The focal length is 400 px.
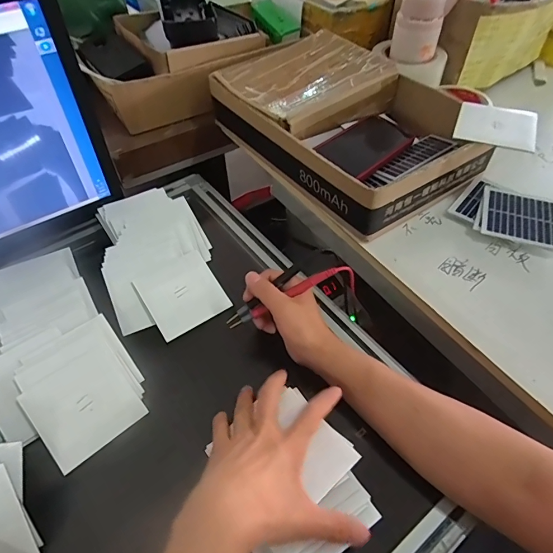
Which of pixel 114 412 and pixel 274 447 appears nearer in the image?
pixel 274 447

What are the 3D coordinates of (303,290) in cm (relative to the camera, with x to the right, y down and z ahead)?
(2.8, 1.5, 41.1)

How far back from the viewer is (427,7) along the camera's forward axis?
0.564 m

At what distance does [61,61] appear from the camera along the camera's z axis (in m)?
0.420

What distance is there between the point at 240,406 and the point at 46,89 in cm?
39.4

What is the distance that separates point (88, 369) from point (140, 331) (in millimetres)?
69

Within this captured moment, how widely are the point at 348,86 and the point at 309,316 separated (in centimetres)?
35.4

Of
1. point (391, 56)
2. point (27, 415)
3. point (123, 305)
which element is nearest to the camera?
point (27, 415)

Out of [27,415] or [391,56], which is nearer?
[27,415]

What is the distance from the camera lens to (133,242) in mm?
511

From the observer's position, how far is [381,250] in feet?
1.505

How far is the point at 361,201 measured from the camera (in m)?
0.433

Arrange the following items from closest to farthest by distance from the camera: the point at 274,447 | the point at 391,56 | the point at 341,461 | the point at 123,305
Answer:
1. the point at 274,447
2. the point at 341,461
3. the point at 123,305
4. the point at 391,56

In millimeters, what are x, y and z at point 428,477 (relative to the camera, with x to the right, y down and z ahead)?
(132, 174, 342)

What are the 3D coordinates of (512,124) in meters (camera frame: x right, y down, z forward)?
(0.286, -0.184, 0.480)

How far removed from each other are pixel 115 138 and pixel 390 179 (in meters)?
0.440

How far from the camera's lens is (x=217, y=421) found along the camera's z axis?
13.93 inches

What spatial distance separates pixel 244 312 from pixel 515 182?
1.530 ft

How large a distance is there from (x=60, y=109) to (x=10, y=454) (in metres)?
0.362

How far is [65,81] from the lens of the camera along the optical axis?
436 mm

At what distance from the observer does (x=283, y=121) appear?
0.515 metres

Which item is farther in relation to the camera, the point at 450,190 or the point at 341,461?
the point at 450,190

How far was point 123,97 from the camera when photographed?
1.959 ft
